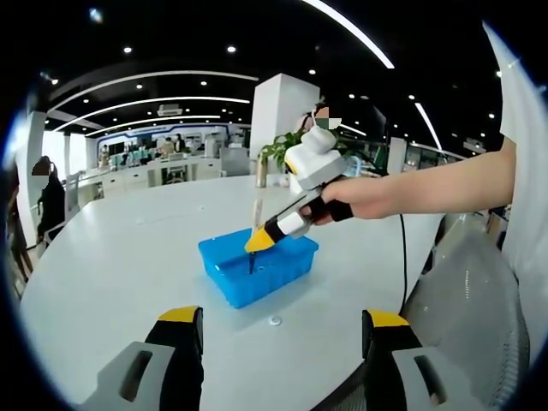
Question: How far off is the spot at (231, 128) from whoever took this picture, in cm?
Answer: 456.0 cm

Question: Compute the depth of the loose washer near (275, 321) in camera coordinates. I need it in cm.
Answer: 21.4 cm

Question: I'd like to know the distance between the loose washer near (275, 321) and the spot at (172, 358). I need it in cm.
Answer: 18.6 cm

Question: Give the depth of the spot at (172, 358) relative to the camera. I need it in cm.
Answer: 4.8 cm

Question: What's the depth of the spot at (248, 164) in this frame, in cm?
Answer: 262.1 cm

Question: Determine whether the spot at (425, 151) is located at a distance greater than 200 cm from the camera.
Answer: yes

